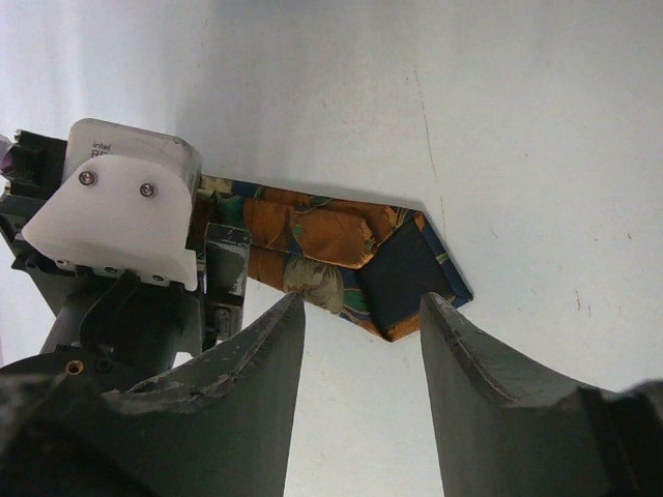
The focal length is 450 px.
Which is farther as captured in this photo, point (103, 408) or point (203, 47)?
point (203, 47)

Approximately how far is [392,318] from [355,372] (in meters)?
0.05

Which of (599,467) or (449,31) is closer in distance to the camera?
(599,467)

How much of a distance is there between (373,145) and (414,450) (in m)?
0.19

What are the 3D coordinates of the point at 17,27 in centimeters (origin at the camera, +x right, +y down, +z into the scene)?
(-35.3, -24.9, 52.3)

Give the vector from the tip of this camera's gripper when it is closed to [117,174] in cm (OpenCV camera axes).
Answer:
(-8.2, -4.3, 0.8)

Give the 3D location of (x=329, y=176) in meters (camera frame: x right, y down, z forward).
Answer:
(-0.001, -0.046, 0.288)

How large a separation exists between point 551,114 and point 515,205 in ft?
0.15

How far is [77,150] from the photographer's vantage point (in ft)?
0.52

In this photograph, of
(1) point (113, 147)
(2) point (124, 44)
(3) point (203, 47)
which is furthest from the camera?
(2) point (124, 44)

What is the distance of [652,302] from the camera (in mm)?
189

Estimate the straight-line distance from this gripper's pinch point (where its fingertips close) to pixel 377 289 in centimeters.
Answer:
12.1

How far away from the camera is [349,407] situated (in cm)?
29.9

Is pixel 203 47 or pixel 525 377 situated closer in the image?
pixel 525 377

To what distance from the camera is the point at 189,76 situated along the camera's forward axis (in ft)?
1.18

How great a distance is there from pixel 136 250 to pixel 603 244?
7.89 inches

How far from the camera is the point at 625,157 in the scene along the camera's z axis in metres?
0.19

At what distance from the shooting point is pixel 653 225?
186 mm

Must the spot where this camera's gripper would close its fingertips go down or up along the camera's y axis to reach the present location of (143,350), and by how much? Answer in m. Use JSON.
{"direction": "down", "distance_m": 0.027}

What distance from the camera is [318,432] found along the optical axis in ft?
1.05

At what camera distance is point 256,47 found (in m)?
0.31

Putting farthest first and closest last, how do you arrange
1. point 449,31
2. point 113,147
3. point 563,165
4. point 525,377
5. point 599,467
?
point 449,31 → point 563,165 → point 113,147 → point 525,377 → point 599,467

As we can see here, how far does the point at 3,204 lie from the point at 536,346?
254mm

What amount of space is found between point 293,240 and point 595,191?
0.582 feet

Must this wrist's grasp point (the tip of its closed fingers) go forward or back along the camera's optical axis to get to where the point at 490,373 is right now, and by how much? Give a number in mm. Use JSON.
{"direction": "back", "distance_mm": 71}

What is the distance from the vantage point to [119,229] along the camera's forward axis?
0.16 meters

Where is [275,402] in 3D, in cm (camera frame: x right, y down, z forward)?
(-1.3, 3.5, 10.3)
